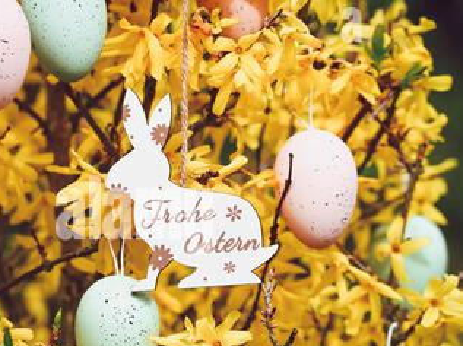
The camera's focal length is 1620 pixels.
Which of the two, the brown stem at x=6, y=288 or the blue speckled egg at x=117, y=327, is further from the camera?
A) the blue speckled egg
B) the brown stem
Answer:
B)
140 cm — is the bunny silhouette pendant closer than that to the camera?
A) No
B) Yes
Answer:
B)
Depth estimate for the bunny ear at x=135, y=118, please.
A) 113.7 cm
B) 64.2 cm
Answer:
B)
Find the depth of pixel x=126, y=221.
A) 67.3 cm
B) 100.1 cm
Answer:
A)
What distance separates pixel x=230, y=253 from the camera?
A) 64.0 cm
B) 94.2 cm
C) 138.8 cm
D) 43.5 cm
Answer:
A)
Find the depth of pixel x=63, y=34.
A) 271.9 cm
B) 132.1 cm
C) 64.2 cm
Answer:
C)
